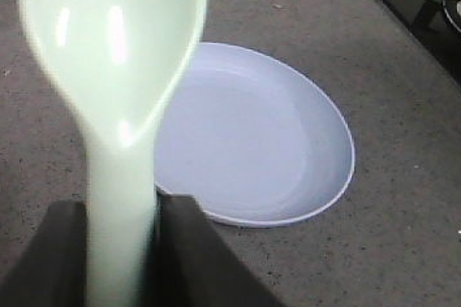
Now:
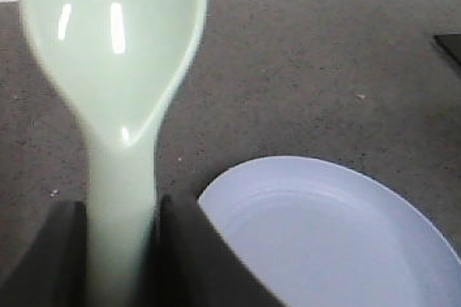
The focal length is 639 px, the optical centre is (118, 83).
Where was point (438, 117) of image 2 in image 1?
[343, 22]
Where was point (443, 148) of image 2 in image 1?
[344, 45]
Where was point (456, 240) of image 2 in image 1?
[346, 109]
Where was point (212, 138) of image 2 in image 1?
hidden
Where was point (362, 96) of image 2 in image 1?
[279, 6]
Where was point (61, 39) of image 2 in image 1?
moved
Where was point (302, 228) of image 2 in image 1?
[215, 98]
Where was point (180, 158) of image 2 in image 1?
hidden
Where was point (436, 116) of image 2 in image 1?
[342, 21]
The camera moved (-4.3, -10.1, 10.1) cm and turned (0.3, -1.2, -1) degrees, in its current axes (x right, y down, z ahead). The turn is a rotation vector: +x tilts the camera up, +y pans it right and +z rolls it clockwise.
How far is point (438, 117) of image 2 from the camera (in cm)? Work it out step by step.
Same point in image 1: (343, 22)
Lens distortion: small
Corrected for the turn = (343, 22) rotated by (-0.3, 1.2, 1) degrees = (359, 29)
Shift in y = 29 - 117 = -88 px
Pixels from centre = 29 - 83 = -54 px
Depth = (focal length * move down - pixels from centre * move ahead) / shift = (639 * (-10.1) - (-54) * 10.1) / (-88) = (-6453.9 - (-545.4)) / (-88) = -5908.5 / (-88) = 67.1 cm
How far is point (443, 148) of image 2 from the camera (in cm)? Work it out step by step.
Same point in image 1: (344, 45)
Lens distortion: small
Corrected for the turn = (344, 45) rotated by (-0.3, 1.2, 1) degrees = (360, 52)
Shift in y = 52 - 148 = -96 px
Pixels from centre = 52 - 83 = -31 px
Depth = (focal length * move down - pixels from centre * move ahead) / shift = (639 * (-10.1) - (-31) * 10.1) / (-96) = (-6453.9 - (-313.1)) / (-96) = -6140.8 / (-96) = 64.0 cm
